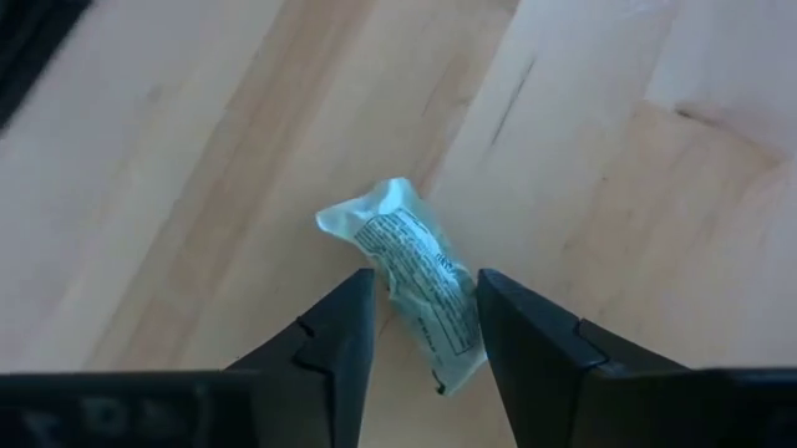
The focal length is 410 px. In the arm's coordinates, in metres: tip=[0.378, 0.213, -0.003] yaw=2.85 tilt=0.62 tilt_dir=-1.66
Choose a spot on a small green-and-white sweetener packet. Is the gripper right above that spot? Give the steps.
Small green-and-white sweetener packet: at (382, 222)
Where the gripper would land: (435, 292)
Error right in the picture ≈ -0.012 m
Error up in the picture ≈ 0.017 m
Picture right, in the arm's axes = (cos(yaw), sin(yaw)) = (cos(2.85), sin(2.85)) = (-0.958, 0.287)
Picture up, in the arm's axes = (-sin(yaw), cos(yaw)) = (-0.287, -0.958)
Move = error right × picture right + error up × picture up = -0.012 × (-0.958, 0.287) + 0.017 × (-0.287, -0.958) = (0.007, -0.020) m
New position = tip + move = (0.378, 0.213) + (0.007, -0.020) = (0.385, 0.193) m
Distance to move = √(0.007² + (-0.020)²) = 0.021 m
Lined up (within 0.02 m)? 0.021 ≥ 0.02, so no
